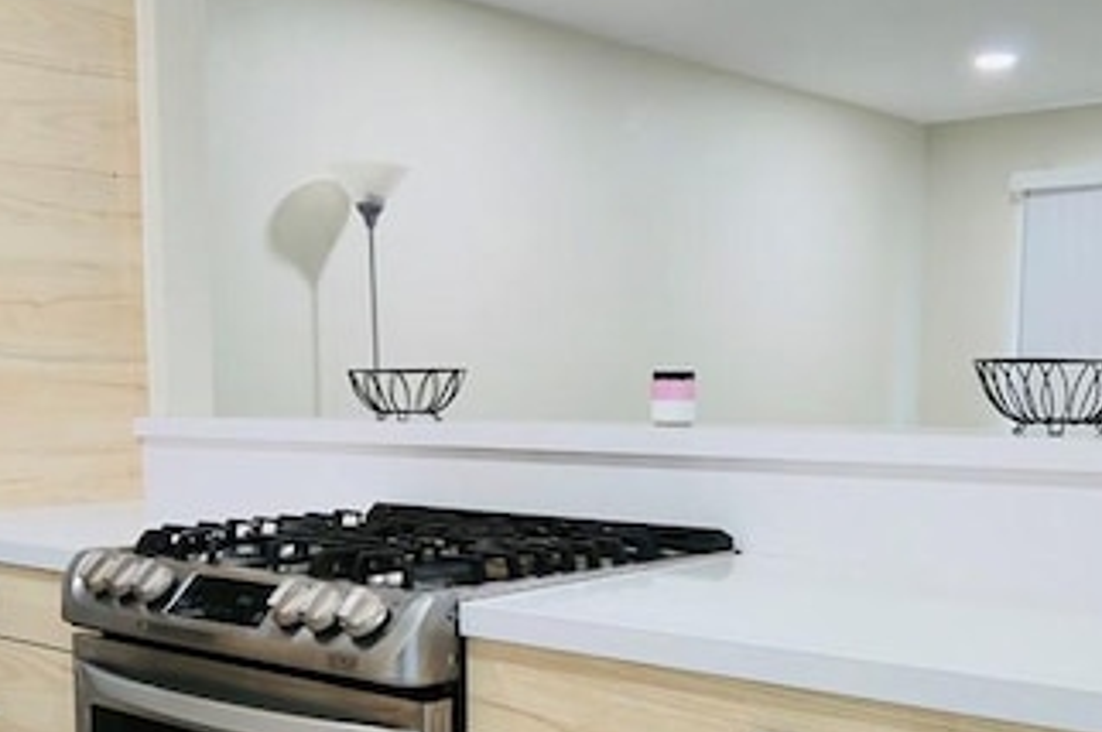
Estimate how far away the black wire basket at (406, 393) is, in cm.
290.0
